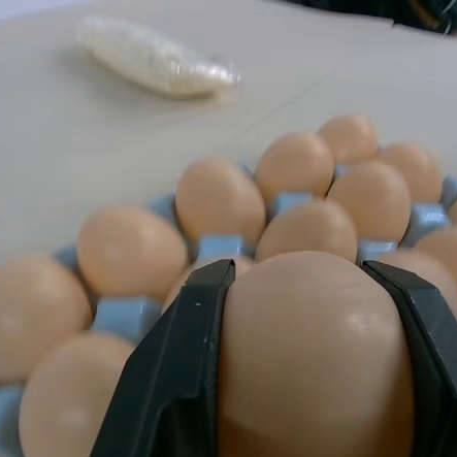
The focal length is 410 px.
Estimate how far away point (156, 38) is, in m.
0.374
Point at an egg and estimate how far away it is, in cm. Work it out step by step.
Location: (317, 407)
Opposite edges: (220, 373), (411, 373)
Apparent size = 411 - 220 = 191 px
Actual size ≈ 3.2 cm
Distance = focal length * actual size / apparent size = 410 * 3.2 / 191 = 6.9 cm
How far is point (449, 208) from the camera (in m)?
0.213
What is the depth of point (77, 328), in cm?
13.9
